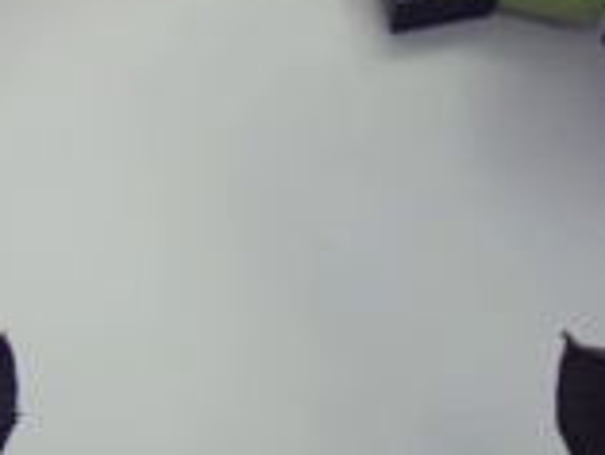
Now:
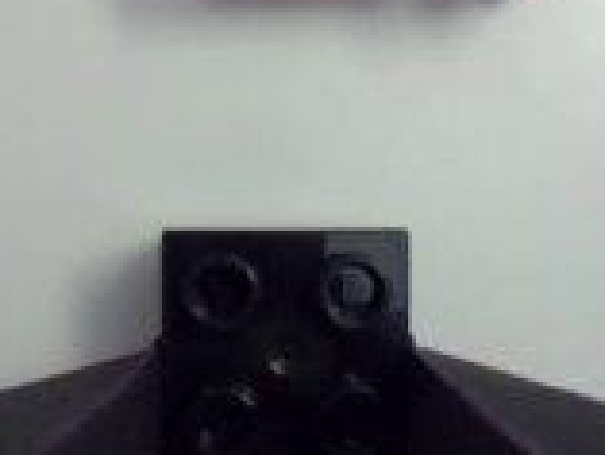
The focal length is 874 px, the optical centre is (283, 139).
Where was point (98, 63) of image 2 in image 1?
out of view
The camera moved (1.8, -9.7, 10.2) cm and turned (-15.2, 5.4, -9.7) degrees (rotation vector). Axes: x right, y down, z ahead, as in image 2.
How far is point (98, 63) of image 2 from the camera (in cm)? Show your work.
Same point in image 1: out of view, so can't triangulate
Estimated depth ~ 13.2 cm
